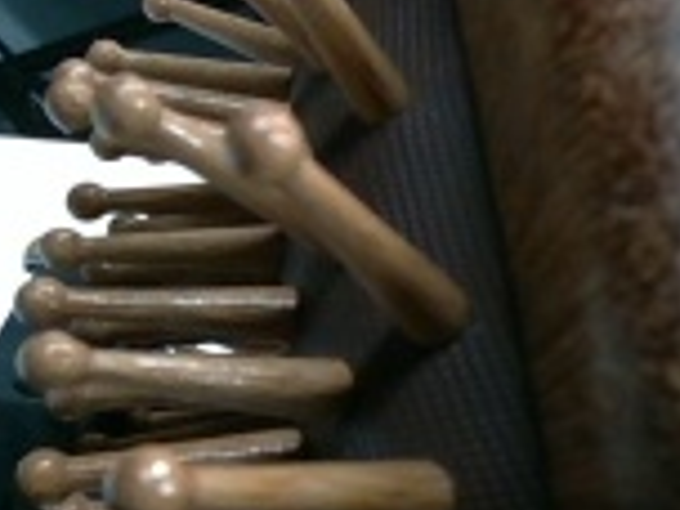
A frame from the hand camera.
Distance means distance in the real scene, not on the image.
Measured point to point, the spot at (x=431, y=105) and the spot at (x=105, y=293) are four centimetres apart.
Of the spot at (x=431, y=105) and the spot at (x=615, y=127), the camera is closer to the spot at (x=615, y=127).
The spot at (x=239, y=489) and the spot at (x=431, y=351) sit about two centimetres from each other.
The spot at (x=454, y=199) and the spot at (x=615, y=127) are two centimetres apart.
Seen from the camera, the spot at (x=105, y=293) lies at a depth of nine centimetres.
